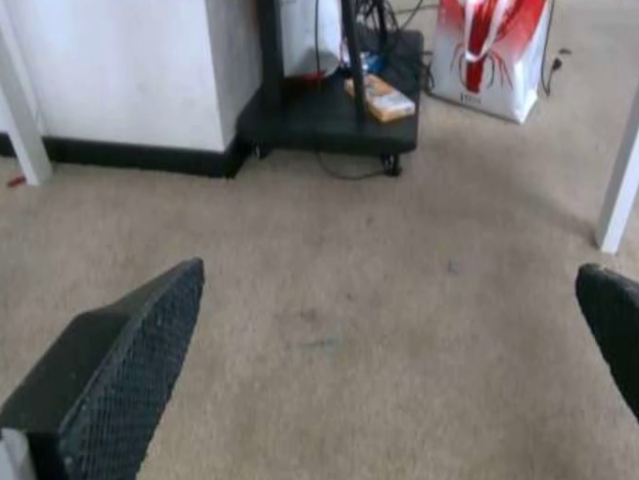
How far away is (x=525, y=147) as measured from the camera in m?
1.116

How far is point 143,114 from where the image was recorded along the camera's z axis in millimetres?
1029

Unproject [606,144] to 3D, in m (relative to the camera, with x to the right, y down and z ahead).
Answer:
(0.739, -0.184, 1.124)

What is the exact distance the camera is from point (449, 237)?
87.2cm

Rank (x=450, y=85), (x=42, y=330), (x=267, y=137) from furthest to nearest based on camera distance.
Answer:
(x=450, y=85), (x=267, y=137), (x=42, y=330)

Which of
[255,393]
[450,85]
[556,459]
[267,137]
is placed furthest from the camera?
[450,85]

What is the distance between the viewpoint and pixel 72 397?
7.2cm

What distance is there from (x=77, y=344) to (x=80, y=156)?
3.813 feet

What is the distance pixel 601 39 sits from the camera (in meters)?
1.729

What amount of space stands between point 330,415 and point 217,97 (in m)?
0.591

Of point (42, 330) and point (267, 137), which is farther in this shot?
point (267, 137)

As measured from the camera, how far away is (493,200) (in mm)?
958

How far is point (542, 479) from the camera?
51.8 cm

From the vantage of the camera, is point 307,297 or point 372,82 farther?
point 372,82

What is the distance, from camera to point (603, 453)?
53.4 centimetres

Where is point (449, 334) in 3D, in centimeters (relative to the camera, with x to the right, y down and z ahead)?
(20.2, 11.1, 69.5)

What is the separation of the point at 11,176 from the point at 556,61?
164.3cm

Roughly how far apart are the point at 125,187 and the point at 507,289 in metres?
0.817

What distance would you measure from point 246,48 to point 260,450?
761 mm

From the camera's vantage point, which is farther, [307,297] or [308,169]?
[308,169]

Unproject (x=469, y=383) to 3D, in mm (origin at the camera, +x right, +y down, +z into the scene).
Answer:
(212, 153, 625)

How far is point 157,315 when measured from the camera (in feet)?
0.304

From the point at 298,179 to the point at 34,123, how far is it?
0.594 metres
